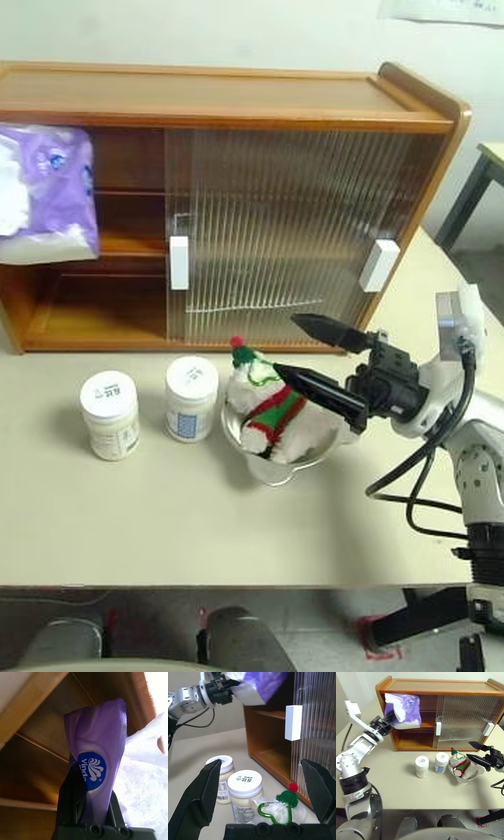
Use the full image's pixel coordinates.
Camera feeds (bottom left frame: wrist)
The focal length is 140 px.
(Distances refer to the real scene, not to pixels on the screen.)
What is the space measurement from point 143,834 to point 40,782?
102 millimetres

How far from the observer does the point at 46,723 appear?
0.12 meters

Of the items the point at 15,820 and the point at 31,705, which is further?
the point at 15,820

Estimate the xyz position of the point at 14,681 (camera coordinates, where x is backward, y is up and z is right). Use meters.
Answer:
(-0.064, 0.036, -0.034)

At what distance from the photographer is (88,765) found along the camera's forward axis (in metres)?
0.08

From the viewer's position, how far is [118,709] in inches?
2.99

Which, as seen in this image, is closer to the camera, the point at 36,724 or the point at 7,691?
the point at 7,691

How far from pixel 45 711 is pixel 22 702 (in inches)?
2.01

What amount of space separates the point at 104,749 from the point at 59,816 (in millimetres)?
42

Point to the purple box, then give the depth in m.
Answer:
(97, 763), 0.073 m

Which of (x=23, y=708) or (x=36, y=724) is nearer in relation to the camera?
(x=23, y=708)

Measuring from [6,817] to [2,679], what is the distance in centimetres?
9.5

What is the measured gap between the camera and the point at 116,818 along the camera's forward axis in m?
0.07

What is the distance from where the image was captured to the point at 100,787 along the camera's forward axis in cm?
7.5

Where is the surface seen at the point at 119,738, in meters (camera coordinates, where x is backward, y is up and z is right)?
(-0.073, 0.009, 0.018)

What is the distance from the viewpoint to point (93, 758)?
74mm

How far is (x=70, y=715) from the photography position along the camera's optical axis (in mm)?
91

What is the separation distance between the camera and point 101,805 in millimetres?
75
